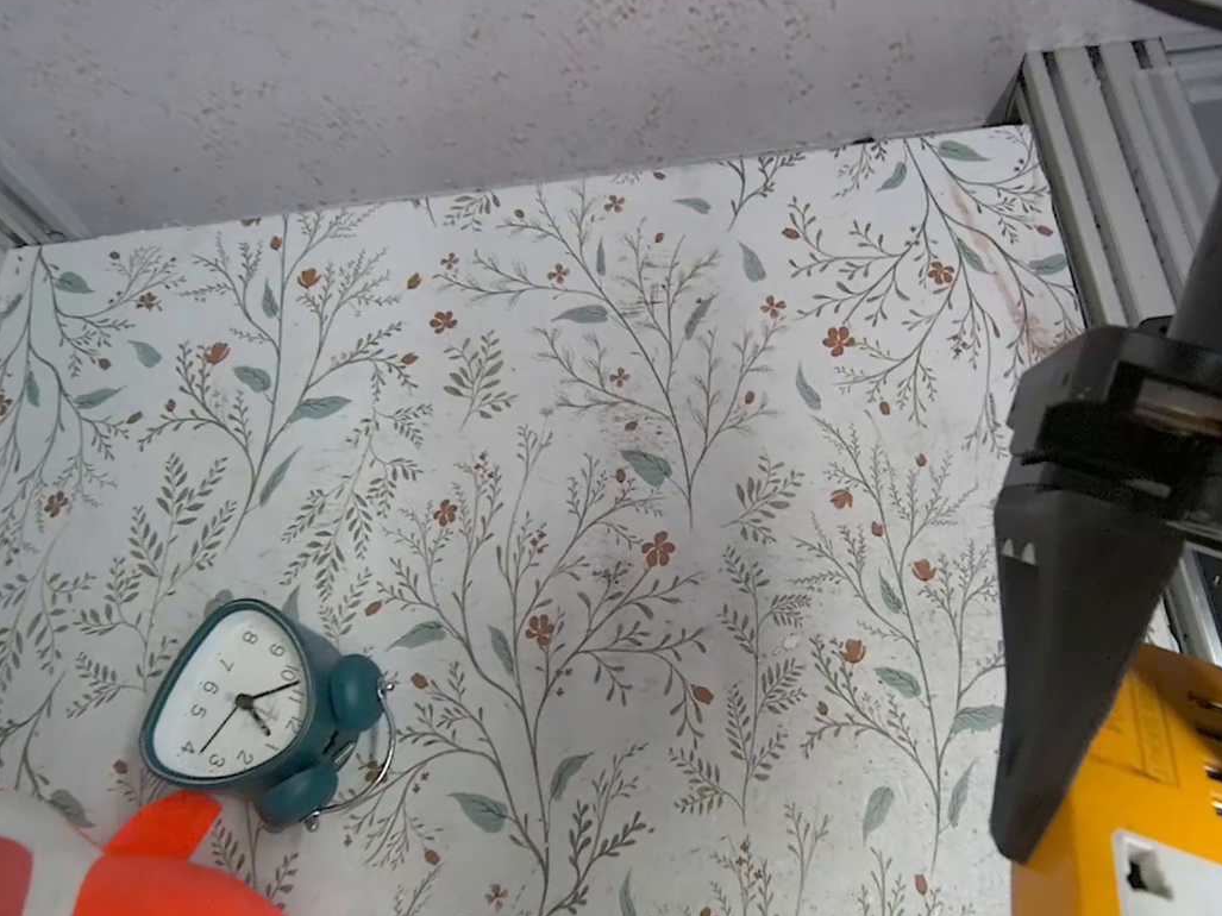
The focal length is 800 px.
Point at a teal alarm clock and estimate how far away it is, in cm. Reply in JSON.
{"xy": [262, 711], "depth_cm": 38.0}
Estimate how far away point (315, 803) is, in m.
0.38
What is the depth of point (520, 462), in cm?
46.5
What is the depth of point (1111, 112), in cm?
51.9
